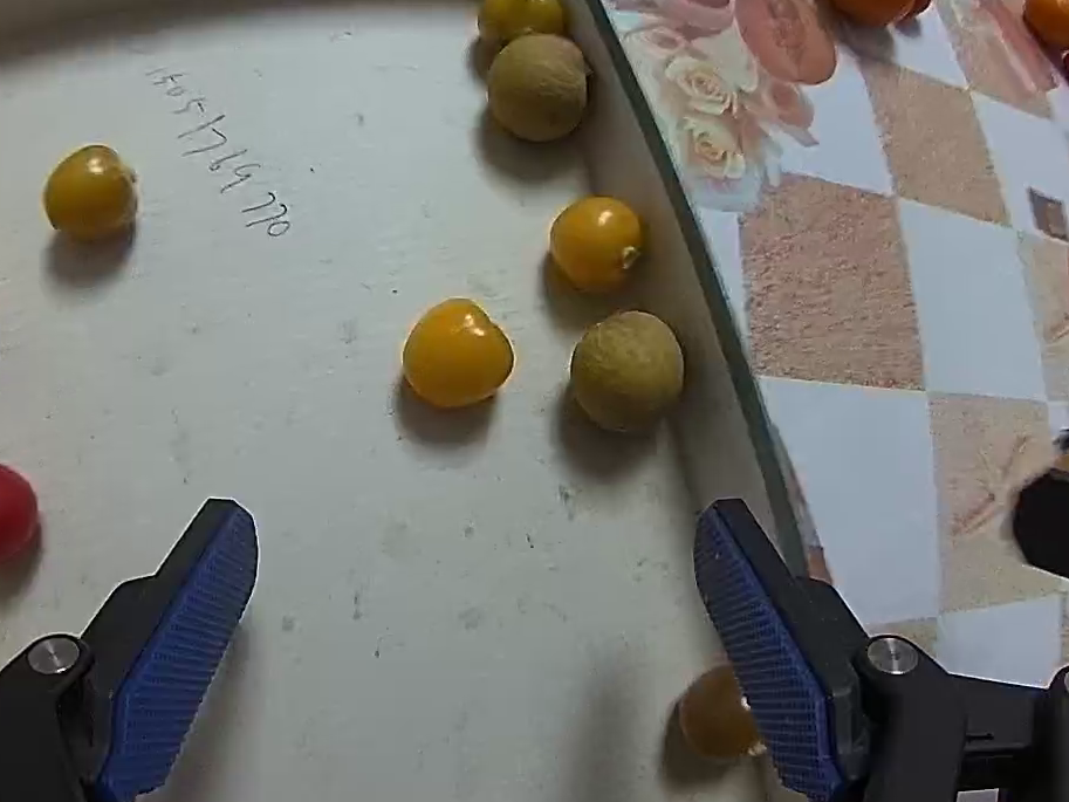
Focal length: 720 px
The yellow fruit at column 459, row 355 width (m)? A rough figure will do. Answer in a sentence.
I'd put it at 0.02 m.

